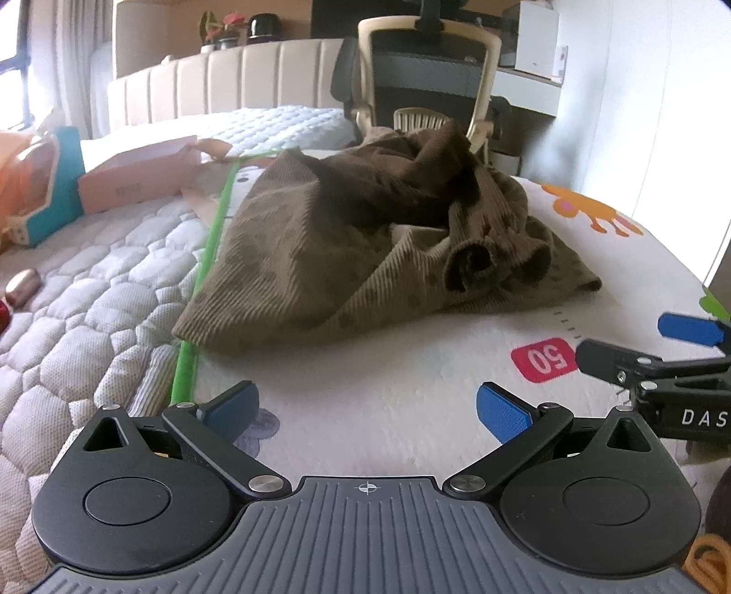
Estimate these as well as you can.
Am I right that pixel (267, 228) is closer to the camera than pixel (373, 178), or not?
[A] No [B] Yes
B

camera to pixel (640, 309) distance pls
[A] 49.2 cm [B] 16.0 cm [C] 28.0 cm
C

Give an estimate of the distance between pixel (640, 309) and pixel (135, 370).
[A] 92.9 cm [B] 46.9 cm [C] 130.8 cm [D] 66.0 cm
B

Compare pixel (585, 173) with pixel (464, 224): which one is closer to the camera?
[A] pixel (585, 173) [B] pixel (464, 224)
B

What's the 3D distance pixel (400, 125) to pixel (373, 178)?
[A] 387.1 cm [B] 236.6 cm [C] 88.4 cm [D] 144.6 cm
C

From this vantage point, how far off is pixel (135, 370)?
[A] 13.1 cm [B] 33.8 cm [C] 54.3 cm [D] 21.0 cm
D

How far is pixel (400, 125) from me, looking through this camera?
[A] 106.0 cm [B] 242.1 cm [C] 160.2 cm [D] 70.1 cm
A

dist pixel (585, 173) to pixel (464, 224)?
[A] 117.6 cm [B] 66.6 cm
A

